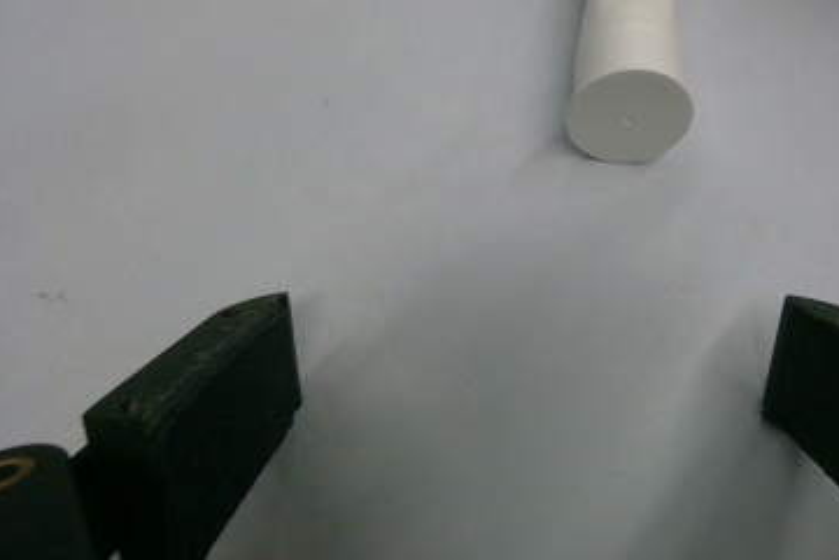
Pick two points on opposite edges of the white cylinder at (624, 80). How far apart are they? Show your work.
True span ≈ 2.2 cm
Opposite edges: (574, 80), (681, 80)
Span in pixels = 681 - 574 = 107 px
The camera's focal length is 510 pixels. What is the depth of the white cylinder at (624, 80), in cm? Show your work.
Depth = focal length × true span / span in pixels = 510 × 2.2 / 107 = 10.5 cm
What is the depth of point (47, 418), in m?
0.099
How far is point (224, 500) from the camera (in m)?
0.063
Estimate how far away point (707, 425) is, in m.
0.098
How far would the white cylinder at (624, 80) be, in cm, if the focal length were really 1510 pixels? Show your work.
Depth = focal length × true span / span in pixels = 1510 × 2.2 / 107 = 31.0 cm
